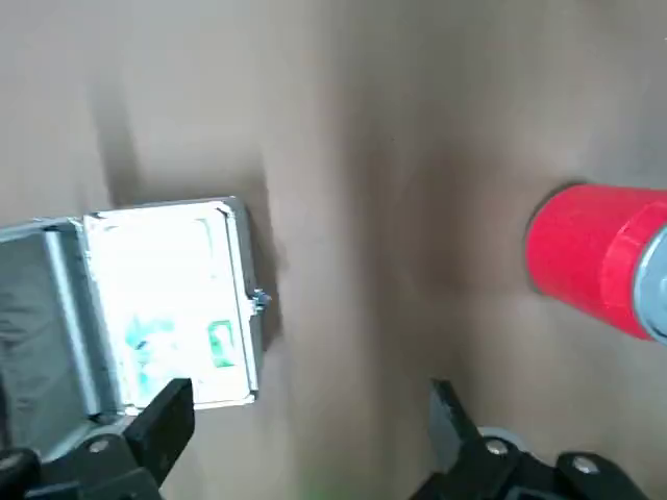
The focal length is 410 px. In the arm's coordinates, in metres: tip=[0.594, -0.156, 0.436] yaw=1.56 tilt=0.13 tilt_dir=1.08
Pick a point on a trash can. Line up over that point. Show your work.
Trash can: pixel (594, 267)
Going straight down, the gripper lands at: (300, 235)
Gap right in the image ≈ 0.340 m
Gap up in the image ≈ -0.023 m
Image right, in the arm's axes = (cos(yaw), sin(yaw)) = (cos(1.56), sin(1.56)) = (0.011, 1.000)
Image up, in the arm's axes = (-sin(yaw), cos(yaw)) = (-1.000, 0.011)
Move = gap right · image right + gap up · image up = 0.340 · (0.011, 1.000) + (-0.023) · (-1.000, 0.011) = (0.027, 0.340) m
Target = tip + move = (0.594, -0.156) + (0.027, 0.340) = (0.621, 0.184) m
Length of the move = √(0.027² + 0.340²) = 0.341 m
Lined up before the move (within 0.02 m)? 0.341 ≥ 0.02, so no
